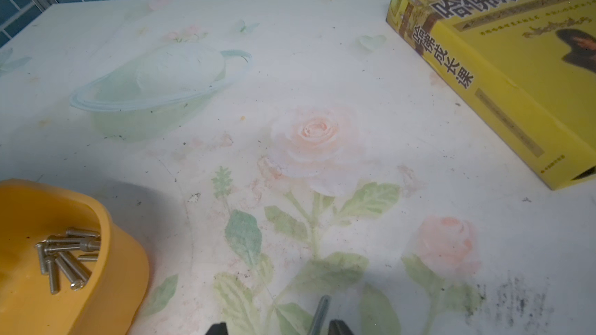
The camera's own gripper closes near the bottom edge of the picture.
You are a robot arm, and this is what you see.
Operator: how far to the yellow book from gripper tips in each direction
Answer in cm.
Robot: Right by 22.0 cm / up by 11.5 cm / forward by 19.9 cm
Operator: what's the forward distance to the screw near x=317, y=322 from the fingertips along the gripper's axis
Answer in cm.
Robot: About 5.2 cm
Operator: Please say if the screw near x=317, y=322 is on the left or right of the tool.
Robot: Right
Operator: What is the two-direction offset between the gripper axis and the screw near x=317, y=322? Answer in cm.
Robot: Right by 3.2 cm / down by 6.3 cm
